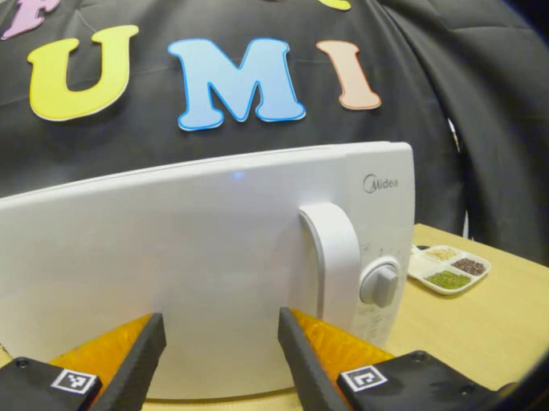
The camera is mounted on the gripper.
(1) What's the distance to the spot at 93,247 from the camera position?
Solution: Roughly 13.1 cm.
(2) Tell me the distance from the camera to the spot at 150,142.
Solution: Roughly 54.6 cm.
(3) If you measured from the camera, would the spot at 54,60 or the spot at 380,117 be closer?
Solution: The spot at 54,60.
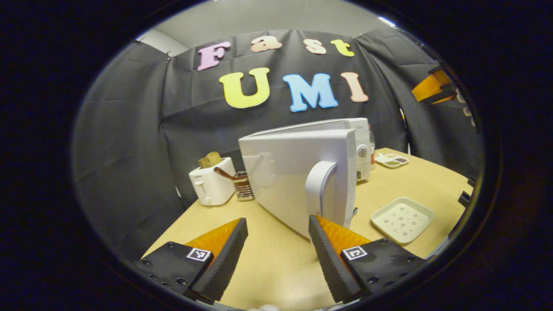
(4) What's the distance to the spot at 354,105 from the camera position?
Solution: Roughly 85.7 cm.
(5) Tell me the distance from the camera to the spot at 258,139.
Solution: Roughly 29.1 cm.
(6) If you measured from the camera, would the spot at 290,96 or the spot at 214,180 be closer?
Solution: The spot at 214,180.
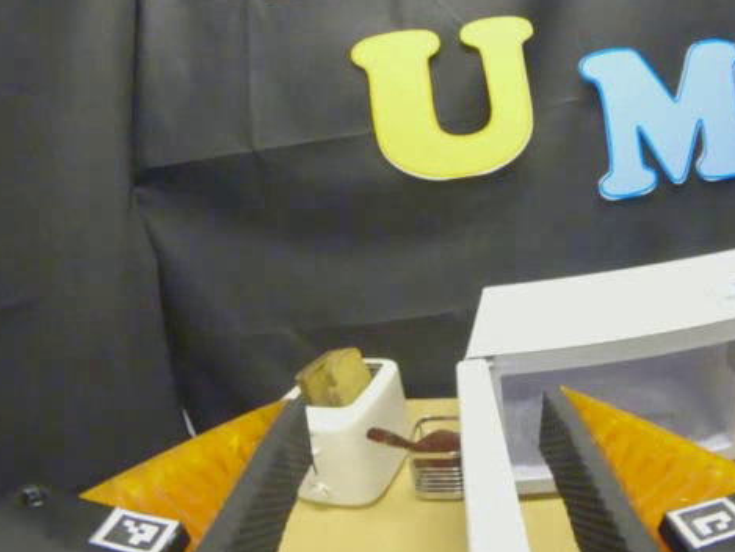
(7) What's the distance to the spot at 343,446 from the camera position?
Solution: Roughly 59.0 cm.
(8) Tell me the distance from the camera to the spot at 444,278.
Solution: Roughly 90.8 cm.
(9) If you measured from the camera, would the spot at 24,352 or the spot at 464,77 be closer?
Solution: The spot at 24,352.
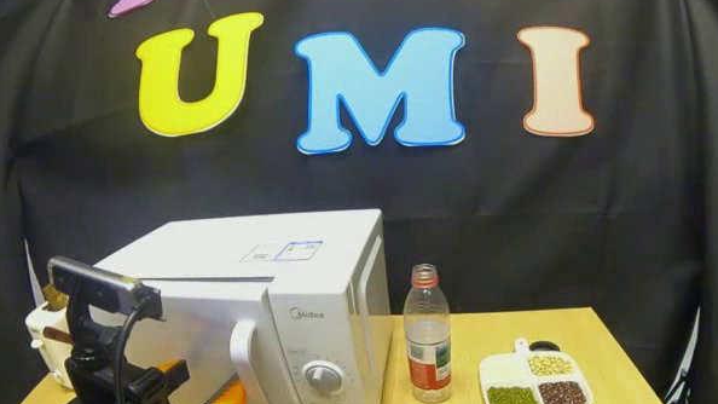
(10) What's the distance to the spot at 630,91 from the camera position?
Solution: Roughly 66.6 cm.
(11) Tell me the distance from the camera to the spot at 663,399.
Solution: Roughly 62.5 cm.
